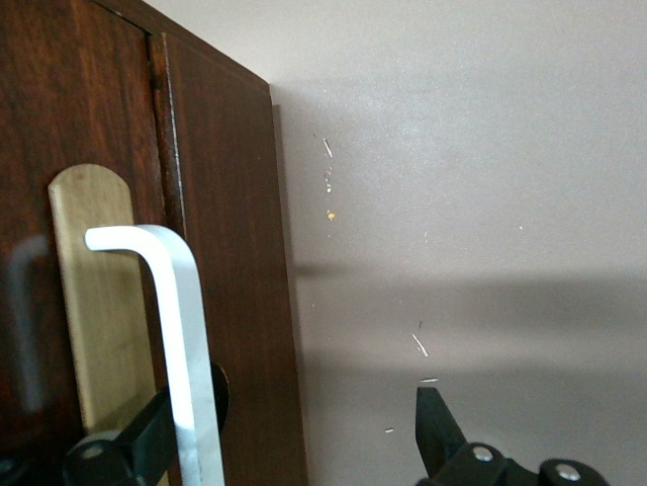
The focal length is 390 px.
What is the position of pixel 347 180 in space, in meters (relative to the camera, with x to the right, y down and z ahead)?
(0.014, -0.043, 0.256)

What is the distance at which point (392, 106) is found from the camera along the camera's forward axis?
9.56 inches

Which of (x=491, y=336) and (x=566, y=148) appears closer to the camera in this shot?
(x=566, y=148)

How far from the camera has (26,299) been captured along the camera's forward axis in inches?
4.19

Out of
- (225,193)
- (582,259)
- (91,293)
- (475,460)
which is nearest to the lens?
(475,460)

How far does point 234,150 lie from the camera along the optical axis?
0.683ft

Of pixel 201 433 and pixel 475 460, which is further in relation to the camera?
pixel 201 433

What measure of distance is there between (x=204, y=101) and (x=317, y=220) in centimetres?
10.8

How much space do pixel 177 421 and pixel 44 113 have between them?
3.98 inches

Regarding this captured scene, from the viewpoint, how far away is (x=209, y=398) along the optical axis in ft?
0.420

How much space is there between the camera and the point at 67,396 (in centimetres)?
11.6

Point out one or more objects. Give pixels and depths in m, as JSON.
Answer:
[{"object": "handle", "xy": [187, 335], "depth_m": 0.120}]

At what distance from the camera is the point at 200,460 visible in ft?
0.399

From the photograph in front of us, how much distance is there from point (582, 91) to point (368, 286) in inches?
6.47

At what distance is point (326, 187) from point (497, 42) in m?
0.131

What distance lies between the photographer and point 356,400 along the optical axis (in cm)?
27.1

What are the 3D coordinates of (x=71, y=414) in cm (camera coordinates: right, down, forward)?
(-7.7, 5.0, 11.6)

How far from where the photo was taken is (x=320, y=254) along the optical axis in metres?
0.267
